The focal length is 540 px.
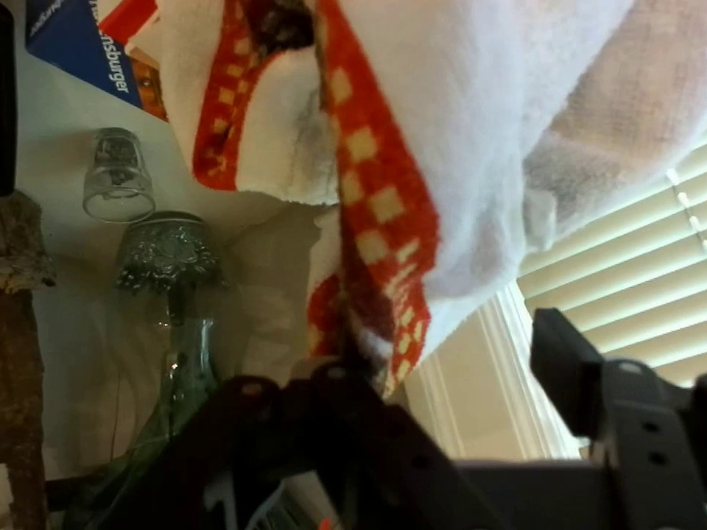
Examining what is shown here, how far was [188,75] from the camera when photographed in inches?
8.47

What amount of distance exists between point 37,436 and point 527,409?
0.37m

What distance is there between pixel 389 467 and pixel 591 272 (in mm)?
359

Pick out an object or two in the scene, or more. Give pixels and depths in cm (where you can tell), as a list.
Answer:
- green bottle (175,391): 48.7 cm
- cloth (462,132)
- small glass (120,180)

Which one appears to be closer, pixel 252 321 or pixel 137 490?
pixel 137 490

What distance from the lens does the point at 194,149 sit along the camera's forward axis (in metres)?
0.21

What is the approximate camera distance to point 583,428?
13.6 centimetres

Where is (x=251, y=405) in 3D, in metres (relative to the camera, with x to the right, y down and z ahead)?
(-0.021, 0.029, 0.110)

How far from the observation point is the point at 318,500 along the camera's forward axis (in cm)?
48.6

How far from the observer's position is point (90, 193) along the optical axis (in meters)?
0.40

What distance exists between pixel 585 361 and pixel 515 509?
60 millimetres

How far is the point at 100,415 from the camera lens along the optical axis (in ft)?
1.72

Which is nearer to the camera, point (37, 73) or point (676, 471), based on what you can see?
point (676, 471)

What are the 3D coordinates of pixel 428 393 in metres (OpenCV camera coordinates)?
(0.061, 0.104, 0.435)

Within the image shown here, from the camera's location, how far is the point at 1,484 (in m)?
0.42

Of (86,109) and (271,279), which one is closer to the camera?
(86,109)

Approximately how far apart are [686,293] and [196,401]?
398mm

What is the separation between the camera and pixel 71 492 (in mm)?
447
